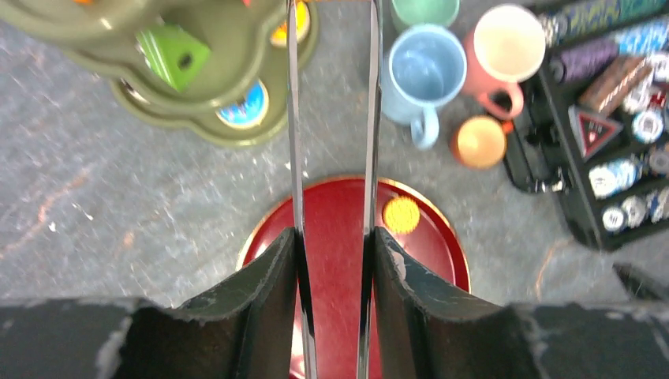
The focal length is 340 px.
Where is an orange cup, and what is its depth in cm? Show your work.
Location: (480, 138)
Endpoints: (451, 142), (506, 142)
Size in pixels = 506 - 451 = 55 px
Real size ≈ 6.8 cm
Distance = focal length * real size / size in pixels = 340 * 6.8 / 55 = 42.0 cm
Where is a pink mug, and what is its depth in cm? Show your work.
Location: (505, 43)
Endpoints: (463, 42), (535, 73)
Size in pixels = sqrt((535 - 463)^2 + (73 - 42)^2) = 78 px
Real size ≈ 8.5 cm
Distance = focal length * real size / size in pixels = 340 * 8.5 / 78 = 37.1 cm
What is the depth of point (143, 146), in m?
0.445
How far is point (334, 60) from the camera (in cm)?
46.3
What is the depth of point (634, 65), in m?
0.396
